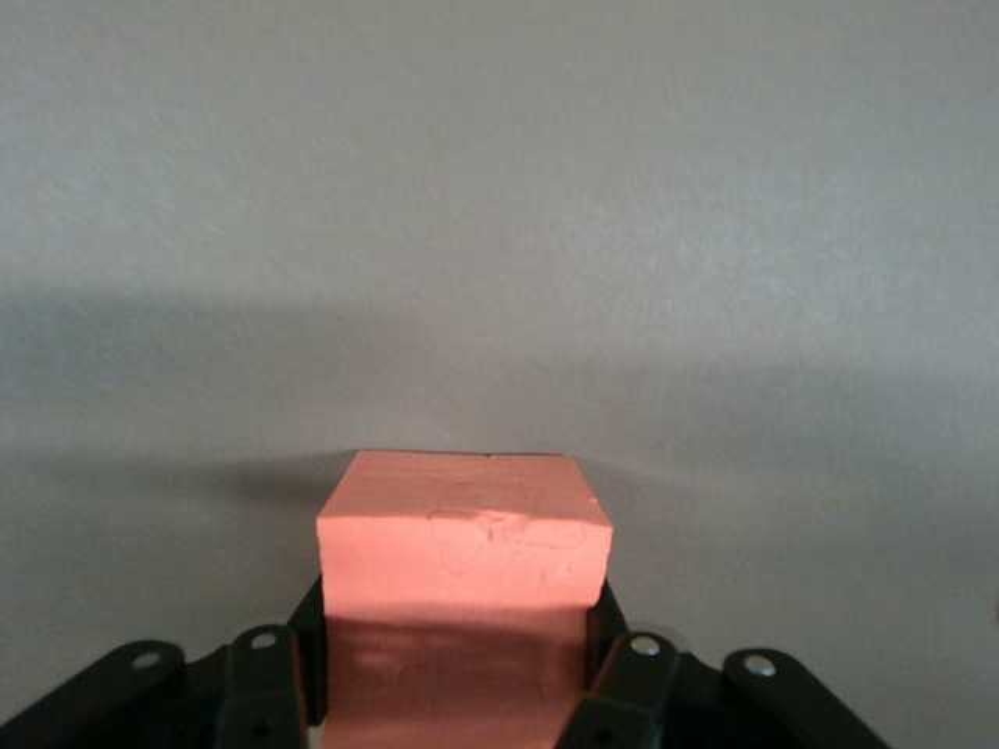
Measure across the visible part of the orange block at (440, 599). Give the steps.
Actual size ≈ 5.9 cm
Edge pixels: (325, 599), (595, 599)
Apparent size = 595 - 325 = 270 px
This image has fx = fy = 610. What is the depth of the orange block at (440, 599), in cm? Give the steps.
Depth = focal length · actual size / apparent size = 610 · 5.9 / 270 = 13.3 cm
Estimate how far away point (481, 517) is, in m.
0.13
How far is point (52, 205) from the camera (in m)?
0.16
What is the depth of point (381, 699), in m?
0.13
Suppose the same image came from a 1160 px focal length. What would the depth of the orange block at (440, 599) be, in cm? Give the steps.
Depth = focal length · actual size / apparent size = 1160 · 5.9 / 270 = 25.3 cm
